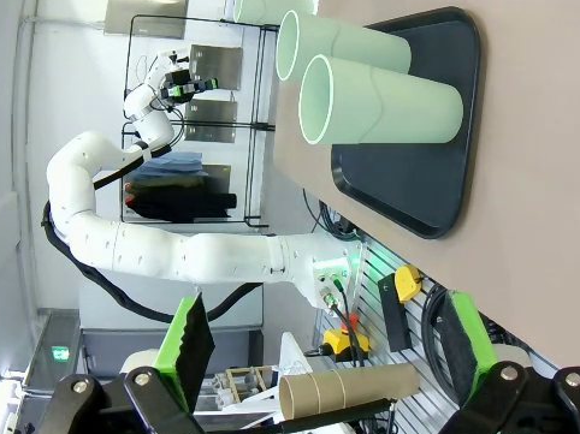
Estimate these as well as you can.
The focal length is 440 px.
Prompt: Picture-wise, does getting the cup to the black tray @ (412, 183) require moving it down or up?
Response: Down

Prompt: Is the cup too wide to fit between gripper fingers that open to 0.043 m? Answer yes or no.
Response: Yes

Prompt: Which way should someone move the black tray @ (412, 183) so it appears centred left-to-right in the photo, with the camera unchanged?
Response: Left

